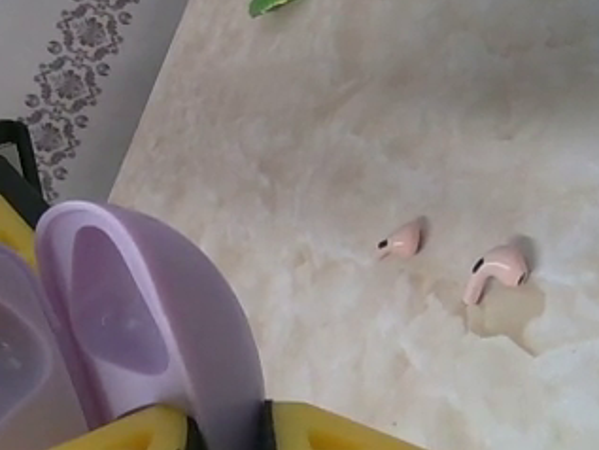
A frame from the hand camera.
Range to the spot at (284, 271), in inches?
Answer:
17.3 in
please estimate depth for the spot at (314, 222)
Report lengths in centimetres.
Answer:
43.0 cm
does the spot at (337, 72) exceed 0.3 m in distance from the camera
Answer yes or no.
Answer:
yes
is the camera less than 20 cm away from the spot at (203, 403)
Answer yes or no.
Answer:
yes
